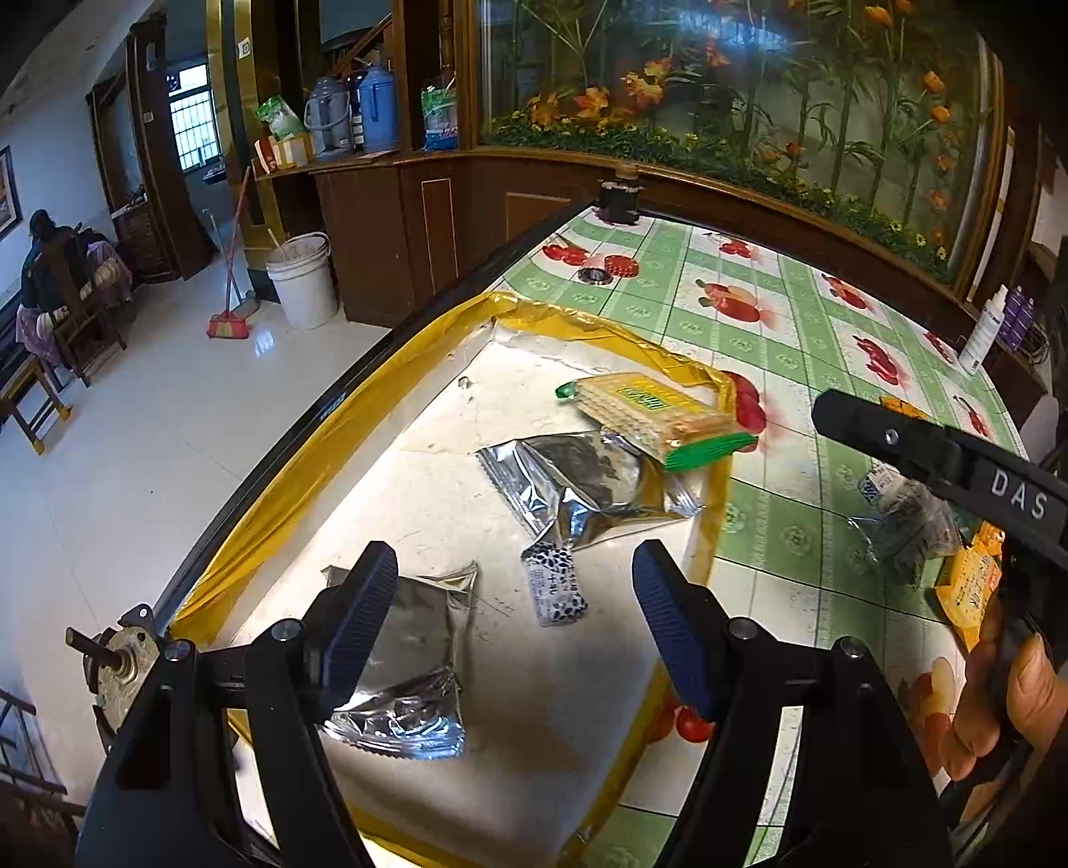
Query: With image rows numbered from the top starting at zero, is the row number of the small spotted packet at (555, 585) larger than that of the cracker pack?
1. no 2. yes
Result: 2
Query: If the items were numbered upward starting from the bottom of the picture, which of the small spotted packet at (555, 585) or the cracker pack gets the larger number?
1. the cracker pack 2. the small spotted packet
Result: 1
